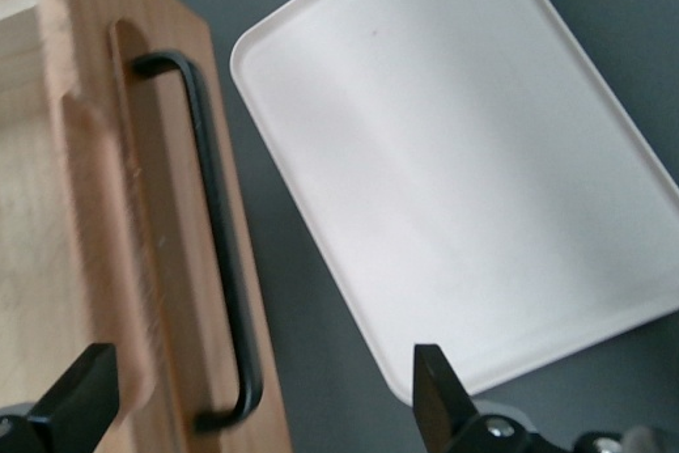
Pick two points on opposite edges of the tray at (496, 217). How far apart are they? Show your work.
Physical span ~ 27.5 cm
Edge pixels: (311, 231), (603, 81)
Apparent span = sqrt((603 - 311)**2 + (231 - 81)**2) = 328 px
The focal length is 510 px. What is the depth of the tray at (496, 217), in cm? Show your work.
Depth = focal length * physical span / apparent span = 510 * 27.5 / 328 = 42.8 cm
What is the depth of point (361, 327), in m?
0.453
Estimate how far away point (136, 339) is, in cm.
19.9
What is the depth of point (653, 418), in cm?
38.0
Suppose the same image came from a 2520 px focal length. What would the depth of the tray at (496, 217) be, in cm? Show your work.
Depth = focal length * physical span / apparent span = 2520 * 27.5 / 328 = 211.3 cm
